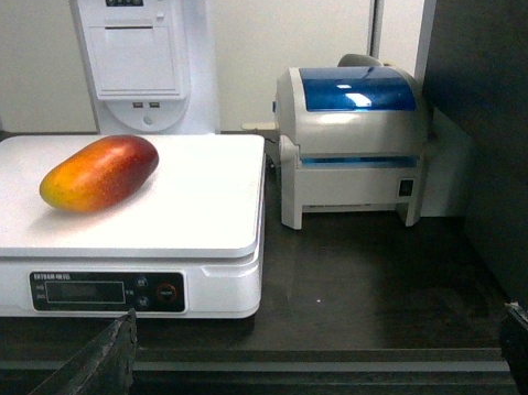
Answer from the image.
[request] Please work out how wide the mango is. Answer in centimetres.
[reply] 5.7 cm
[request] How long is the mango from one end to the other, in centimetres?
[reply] 11.2 cm
